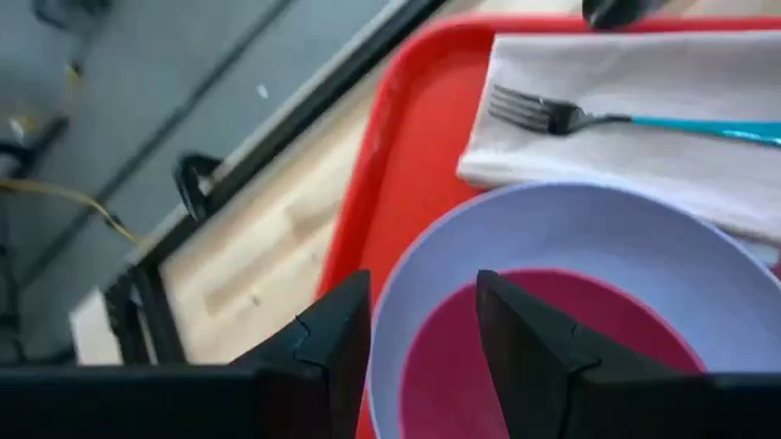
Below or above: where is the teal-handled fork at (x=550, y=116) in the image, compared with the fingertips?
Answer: In the image, the teal-handled fork at (x=550, y=116) is above the fingertips.
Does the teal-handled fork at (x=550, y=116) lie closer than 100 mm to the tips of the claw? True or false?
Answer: False
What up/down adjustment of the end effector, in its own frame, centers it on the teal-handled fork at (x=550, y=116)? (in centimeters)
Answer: The gripper should go 3.2 cm up.
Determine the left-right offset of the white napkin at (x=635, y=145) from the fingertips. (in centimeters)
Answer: Best guess: 14.6 cm to the right.
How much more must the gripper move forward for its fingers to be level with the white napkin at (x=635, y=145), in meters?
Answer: 0.160 m more.
